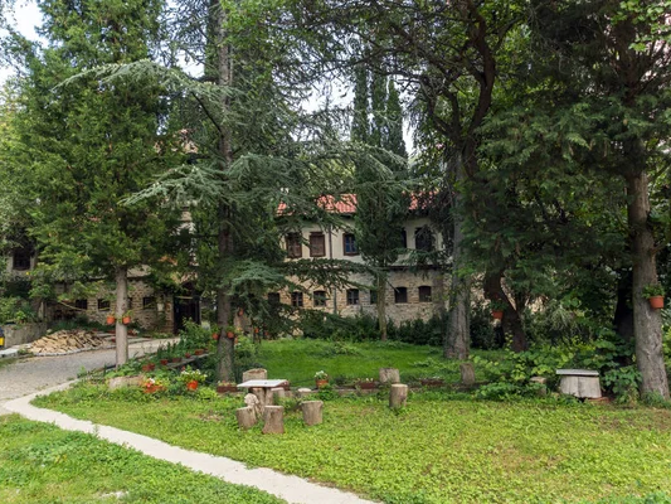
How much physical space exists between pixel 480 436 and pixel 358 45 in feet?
25.6

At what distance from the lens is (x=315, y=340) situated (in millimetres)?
21450

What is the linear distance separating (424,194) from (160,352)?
10.6 m

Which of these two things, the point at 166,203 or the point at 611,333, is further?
the point at 166,203

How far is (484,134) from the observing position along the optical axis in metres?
9.21

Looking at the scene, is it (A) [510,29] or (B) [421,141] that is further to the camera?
(B) [421,141]

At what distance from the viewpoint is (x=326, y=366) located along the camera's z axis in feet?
48.4

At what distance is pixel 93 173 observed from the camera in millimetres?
11355

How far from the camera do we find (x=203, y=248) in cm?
1265

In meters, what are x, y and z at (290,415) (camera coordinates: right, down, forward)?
(-0.72, 2.60, 8.08)

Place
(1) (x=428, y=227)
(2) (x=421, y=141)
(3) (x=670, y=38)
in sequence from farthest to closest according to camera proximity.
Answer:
(1) (x=428, y=227), (2) (x=421, y=141), (3) (x=670, y=38)

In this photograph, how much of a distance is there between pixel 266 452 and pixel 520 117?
595 cm

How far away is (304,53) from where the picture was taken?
34.2ft

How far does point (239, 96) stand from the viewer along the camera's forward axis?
11437 mm

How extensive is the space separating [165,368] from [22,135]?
699 centimetres

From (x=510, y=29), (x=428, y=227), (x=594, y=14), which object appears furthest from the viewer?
(x=428, y=227)

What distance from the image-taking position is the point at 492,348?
2015cm

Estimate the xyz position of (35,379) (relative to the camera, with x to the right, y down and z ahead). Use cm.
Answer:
(-768, 327, 1292)

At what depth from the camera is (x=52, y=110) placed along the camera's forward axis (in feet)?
38.9

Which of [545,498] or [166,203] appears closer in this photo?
[545,498]

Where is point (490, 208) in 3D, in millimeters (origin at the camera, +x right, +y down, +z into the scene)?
(2661, -746, 8698)

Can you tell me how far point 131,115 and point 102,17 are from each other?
7.84 feet

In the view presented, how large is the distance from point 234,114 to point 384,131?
35.8ft
